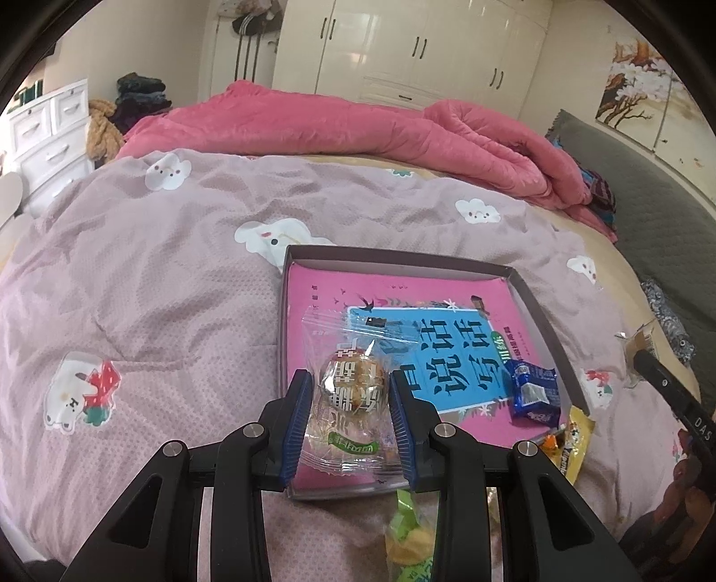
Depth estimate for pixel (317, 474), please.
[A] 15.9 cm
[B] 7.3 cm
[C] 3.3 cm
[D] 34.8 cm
[A] 15.9 cm
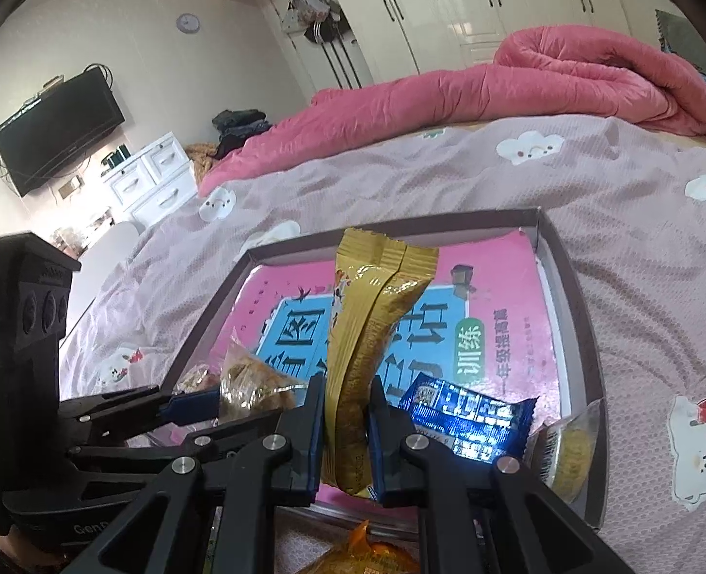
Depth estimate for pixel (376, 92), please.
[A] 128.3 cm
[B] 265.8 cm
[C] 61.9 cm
[C] 61.9 cm
